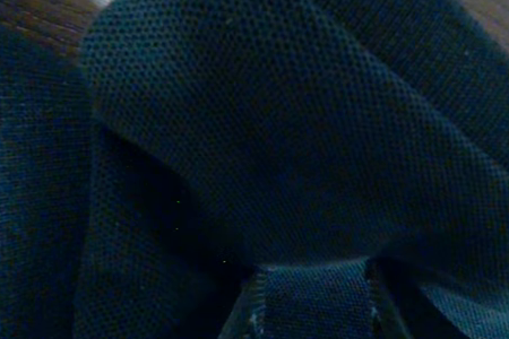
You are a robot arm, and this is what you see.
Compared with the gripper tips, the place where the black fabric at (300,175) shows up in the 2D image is higher.
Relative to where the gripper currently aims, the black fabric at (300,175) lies 0 centimeters left and 3 centimeters up.
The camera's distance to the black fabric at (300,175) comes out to 9 centimeters.
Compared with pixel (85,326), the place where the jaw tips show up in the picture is higher.
